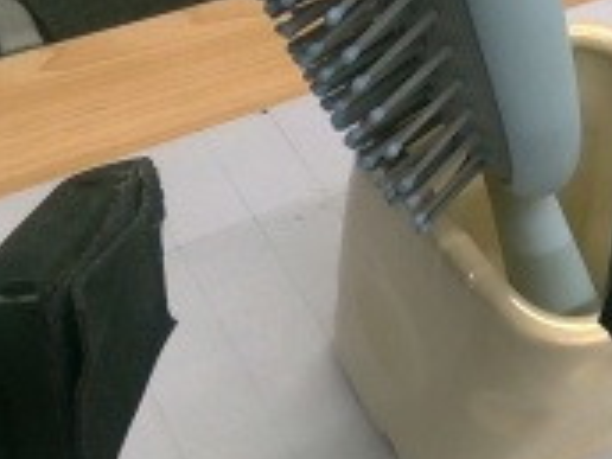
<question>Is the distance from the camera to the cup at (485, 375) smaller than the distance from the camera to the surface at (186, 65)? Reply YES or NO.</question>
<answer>YES</answer>
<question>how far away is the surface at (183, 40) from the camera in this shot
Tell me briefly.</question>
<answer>Roughly 37.5 cm from the viewpoint.</answer>
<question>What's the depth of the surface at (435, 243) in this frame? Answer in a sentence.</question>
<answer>I'd estimate 15.3 cm.</answer>
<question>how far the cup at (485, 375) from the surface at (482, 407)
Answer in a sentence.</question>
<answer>That's roughly 1.2 cm.</answer>
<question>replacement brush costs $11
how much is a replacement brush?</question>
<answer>A replacement brush is $11.</answer>
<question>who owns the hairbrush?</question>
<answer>can't tell from the photo</answer>
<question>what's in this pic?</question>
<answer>A blue-grey hairbrush stands in a cream container on a pale surface, with a black gripper finger at left and a strip of wood behind.</answer>
